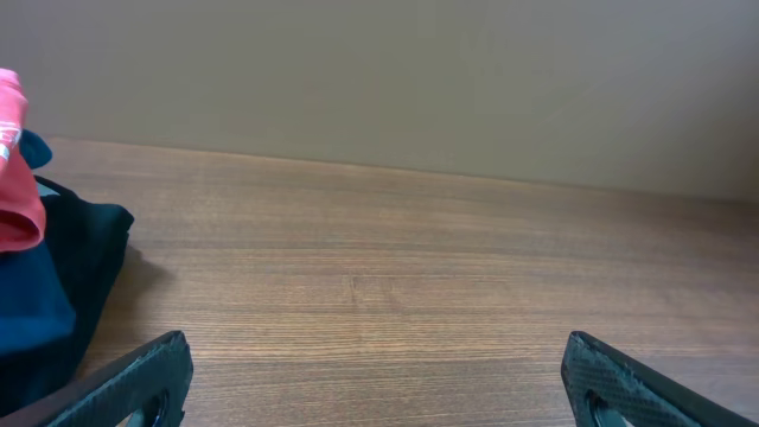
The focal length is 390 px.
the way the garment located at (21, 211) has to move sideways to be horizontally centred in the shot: right.
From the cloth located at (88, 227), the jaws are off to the right as seen in the photo.
